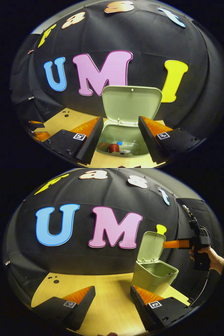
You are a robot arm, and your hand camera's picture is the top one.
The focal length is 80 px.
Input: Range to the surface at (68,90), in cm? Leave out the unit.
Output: 53.3
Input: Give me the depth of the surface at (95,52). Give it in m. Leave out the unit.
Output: 0.360
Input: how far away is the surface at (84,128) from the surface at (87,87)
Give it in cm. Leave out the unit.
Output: 39.2
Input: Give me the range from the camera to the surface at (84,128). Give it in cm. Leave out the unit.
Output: 8.9
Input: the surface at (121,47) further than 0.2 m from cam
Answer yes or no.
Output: Yes
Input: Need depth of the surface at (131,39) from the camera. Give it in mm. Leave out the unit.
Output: 295
